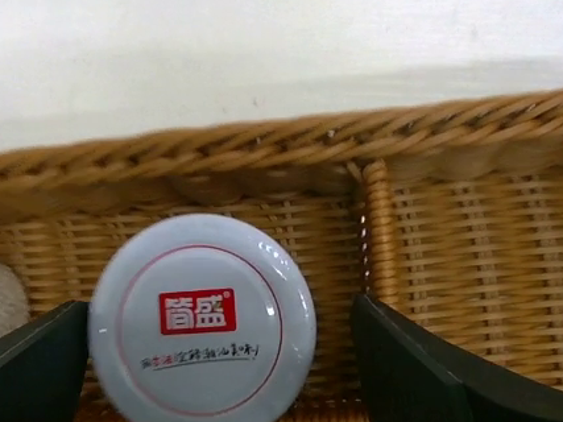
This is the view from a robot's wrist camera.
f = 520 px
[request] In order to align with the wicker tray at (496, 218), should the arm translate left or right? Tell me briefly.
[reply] With respect to the fingers, the wicker tray at (496, 218) is located on the right.
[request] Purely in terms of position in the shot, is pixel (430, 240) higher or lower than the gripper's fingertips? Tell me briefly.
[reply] In the shot, pixel (430, 240) appears higher than the gripper's fingertips.
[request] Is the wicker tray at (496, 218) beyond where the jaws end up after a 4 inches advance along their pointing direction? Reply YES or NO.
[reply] NO
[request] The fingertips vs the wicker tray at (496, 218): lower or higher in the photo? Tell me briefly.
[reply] In the photo, the fingertips appear lower than the wicker tray at (496, 218).
